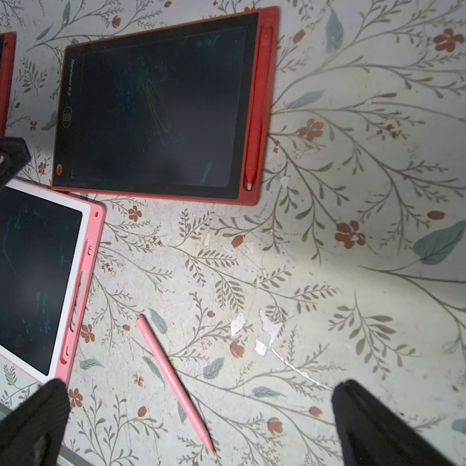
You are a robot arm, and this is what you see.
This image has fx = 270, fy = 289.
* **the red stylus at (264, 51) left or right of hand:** Right.
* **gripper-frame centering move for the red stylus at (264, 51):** Right 44 millimetres; up 115 millimetres.
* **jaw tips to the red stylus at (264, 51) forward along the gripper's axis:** 188 millimetres.
